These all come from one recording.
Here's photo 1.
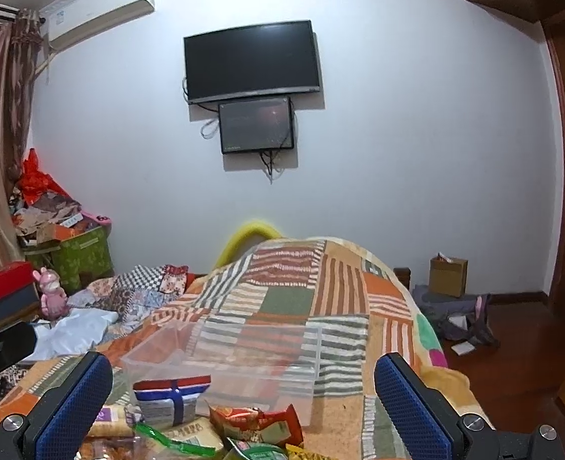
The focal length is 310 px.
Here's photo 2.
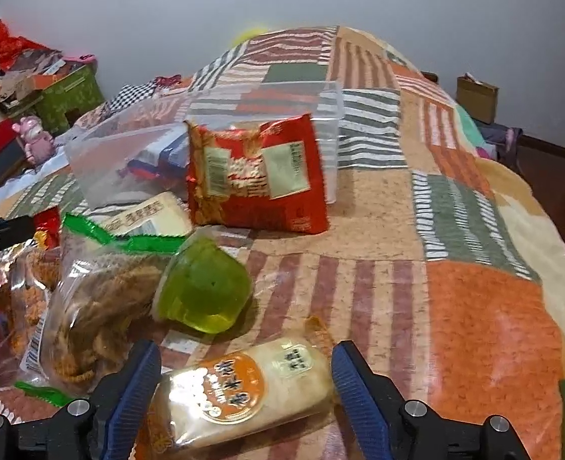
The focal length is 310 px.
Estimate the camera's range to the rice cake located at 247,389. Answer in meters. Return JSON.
{"result_m": 0.1}
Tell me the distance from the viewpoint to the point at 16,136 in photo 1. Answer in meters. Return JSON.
{"result_m": 1.6}
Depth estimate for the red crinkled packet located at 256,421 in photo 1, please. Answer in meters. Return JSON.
{"result_m": 0.3}
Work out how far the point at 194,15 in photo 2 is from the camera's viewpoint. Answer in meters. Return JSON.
{"result_m": 1.3}
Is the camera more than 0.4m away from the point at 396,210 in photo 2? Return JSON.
{"result": false}
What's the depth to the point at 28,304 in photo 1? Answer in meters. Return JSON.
{"result_m": 1.0}
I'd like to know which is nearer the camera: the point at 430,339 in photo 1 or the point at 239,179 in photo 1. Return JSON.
{"result": "point at 430,339 in photo 1"}
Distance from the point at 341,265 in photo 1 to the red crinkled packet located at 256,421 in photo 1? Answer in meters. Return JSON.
{"result_m": 0.6}
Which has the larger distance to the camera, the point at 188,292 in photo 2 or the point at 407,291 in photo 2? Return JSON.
{"result": "point at 407,291 in photo 2"}
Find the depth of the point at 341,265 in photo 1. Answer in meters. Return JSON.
{"result_m": 0.8}
